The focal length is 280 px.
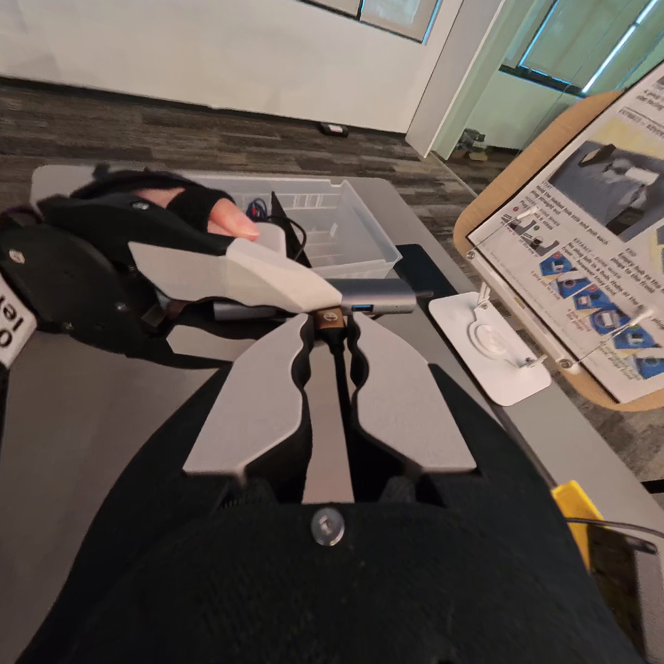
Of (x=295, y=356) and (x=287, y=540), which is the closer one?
(x=287, y=540)

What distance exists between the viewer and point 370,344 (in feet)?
0.35

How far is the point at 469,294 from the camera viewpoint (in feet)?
1.94

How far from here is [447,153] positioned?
316.7 centimetres

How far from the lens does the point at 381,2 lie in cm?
222.0

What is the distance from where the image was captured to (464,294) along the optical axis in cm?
58.9

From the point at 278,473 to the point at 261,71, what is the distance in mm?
3055

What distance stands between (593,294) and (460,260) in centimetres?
187.7

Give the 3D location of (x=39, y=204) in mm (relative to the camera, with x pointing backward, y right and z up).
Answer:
(-109, -115, 50)

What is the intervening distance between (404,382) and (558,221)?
412mm

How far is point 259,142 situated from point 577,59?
4.12 metres

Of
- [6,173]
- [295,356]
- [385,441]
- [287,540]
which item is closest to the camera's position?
[287,540]

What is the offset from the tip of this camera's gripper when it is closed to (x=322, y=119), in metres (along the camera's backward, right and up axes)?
(-2.534, -0.090, 2.041)

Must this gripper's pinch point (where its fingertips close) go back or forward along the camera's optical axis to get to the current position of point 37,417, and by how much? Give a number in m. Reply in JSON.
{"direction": "forward", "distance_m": 0.141}

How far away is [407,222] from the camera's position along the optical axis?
703mm

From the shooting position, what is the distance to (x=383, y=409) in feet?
0.26

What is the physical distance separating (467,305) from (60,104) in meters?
2.78

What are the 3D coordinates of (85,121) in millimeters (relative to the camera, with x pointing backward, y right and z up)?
(-1782, -1576, 1344)

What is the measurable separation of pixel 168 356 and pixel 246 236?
0.273 ft

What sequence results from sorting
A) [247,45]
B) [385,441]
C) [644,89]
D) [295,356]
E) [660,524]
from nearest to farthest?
[385,441] < [295,356] < [644,89] < [660,524] < [247,45]

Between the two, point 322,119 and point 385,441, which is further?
point 322,119

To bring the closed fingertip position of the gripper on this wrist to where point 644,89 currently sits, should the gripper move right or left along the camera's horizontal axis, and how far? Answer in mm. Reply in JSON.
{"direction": "right", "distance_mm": 346}

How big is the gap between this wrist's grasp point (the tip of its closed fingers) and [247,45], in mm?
2928

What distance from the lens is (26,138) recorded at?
155.2 centimetres

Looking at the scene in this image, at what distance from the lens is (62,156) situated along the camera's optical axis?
154.3 cm

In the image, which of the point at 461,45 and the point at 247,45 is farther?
the point at 461,45

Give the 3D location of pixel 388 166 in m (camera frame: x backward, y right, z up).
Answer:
(-2.664, 0.541, 1.579)
